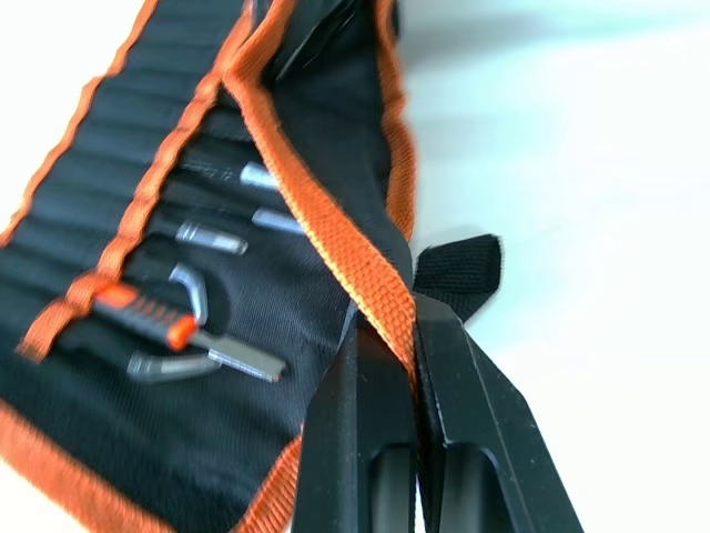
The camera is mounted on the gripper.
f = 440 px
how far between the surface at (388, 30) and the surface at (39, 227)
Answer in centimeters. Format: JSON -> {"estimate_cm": 15.2}
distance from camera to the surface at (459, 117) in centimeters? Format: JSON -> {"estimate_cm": 15.3}
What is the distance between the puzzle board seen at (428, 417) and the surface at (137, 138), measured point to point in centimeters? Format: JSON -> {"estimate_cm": null}
